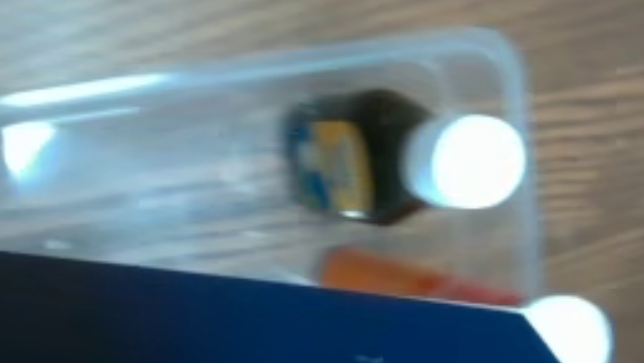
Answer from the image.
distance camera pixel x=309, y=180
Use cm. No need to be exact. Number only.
35
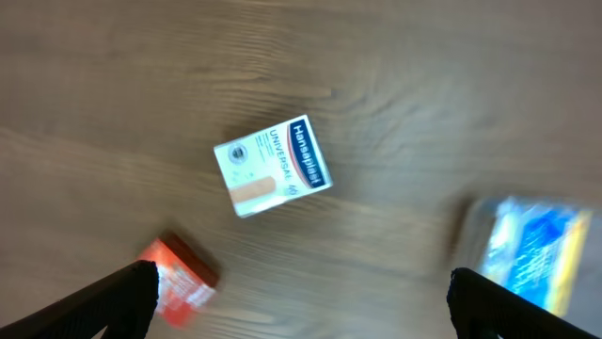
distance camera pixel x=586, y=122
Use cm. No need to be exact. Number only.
33
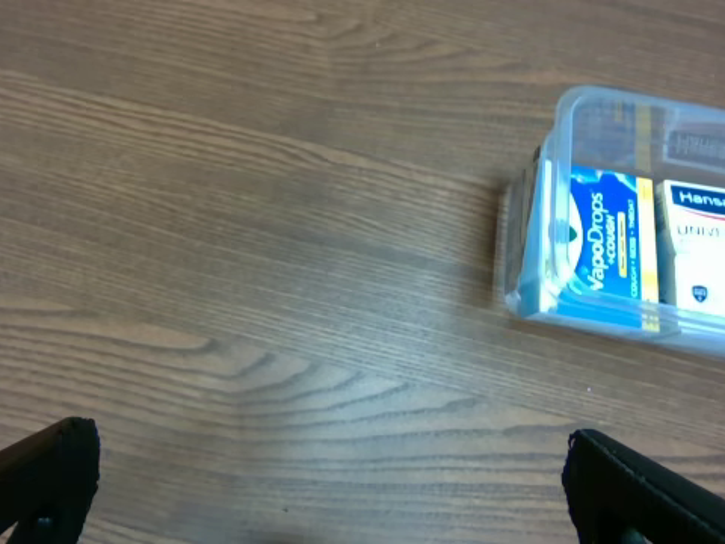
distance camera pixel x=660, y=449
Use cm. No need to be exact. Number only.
34
